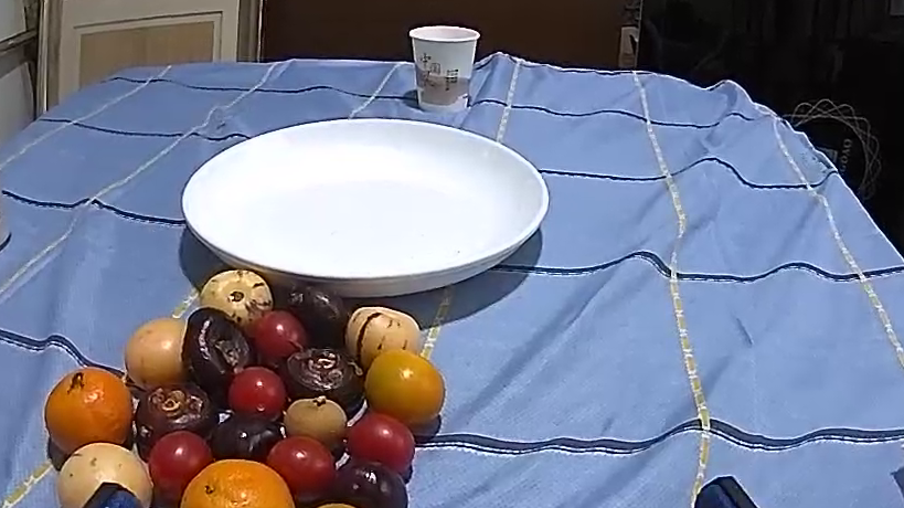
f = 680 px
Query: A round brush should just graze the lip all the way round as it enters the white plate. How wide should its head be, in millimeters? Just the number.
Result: 244
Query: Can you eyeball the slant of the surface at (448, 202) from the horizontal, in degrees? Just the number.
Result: 4
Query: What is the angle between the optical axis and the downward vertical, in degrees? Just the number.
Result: 60
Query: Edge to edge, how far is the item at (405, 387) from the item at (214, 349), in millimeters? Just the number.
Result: 68
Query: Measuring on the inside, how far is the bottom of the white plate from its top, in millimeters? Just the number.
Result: 29
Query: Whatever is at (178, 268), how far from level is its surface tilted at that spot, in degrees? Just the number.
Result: 0
